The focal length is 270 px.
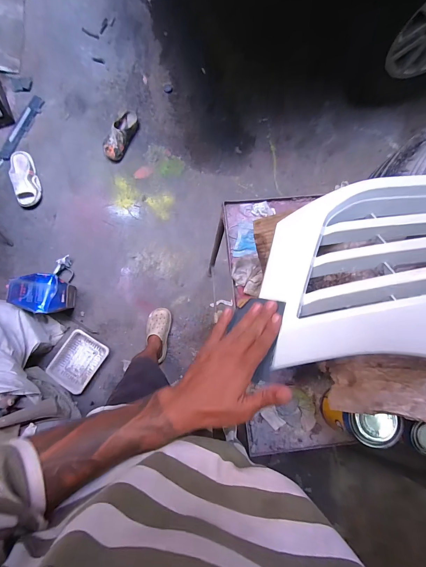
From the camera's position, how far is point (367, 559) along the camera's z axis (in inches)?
47.90

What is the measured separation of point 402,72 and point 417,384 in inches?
63.36

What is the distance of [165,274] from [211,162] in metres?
0.643

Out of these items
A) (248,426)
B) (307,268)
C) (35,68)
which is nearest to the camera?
(307,268)

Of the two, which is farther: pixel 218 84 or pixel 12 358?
pixel 218 84

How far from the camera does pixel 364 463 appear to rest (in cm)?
130.2

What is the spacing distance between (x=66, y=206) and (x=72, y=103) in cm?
55.2

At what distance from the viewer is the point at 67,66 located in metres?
1.515

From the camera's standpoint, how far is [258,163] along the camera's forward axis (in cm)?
151.0

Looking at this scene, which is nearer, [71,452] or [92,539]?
[92,539]

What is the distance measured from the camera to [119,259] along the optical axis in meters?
1.359

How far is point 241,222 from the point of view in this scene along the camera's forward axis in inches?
27.83

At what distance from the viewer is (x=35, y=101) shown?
1.450 meters

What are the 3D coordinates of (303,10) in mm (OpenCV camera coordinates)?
(431, -1303, 1497)

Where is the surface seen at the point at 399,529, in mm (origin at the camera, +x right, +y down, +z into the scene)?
(877, 1167, 1221)

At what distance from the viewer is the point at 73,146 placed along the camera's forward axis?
4.770 feet

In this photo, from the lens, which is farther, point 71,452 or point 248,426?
point 248,426

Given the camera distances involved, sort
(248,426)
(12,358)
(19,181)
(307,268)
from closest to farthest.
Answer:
(307,268) < (248,426) < (12,358) < (19,181)

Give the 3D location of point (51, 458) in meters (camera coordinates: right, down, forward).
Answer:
(-0.160, 0.173, 0.247)

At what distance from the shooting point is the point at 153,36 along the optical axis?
1604 mm

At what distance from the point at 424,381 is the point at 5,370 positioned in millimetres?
1175

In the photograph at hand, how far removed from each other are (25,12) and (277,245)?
2.081 m

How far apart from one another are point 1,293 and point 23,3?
5.083 feet
